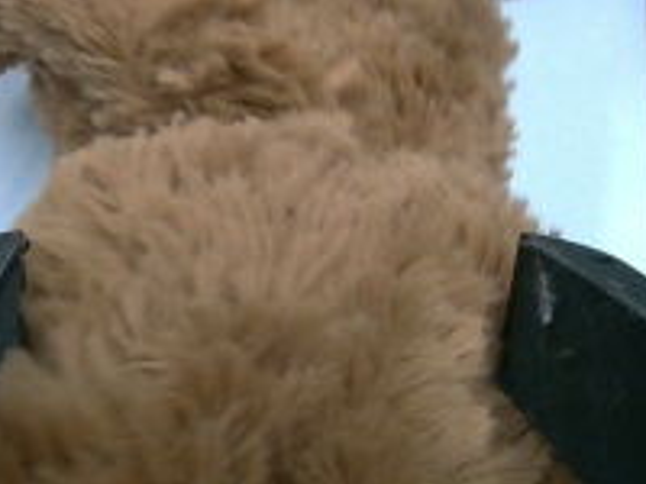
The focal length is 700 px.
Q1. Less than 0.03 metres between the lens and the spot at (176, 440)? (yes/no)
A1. No

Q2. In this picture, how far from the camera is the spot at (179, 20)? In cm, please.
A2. 14.3 centimetres or so.

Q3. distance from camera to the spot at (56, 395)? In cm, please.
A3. About 7.8 centimetres.

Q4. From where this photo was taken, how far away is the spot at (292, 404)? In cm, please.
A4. It's 8.4 centimetres away.

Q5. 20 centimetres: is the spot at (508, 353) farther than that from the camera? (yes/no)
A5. No

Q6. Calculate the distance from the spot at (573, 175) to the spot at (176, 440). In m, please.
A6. Just about 0.229 metres.

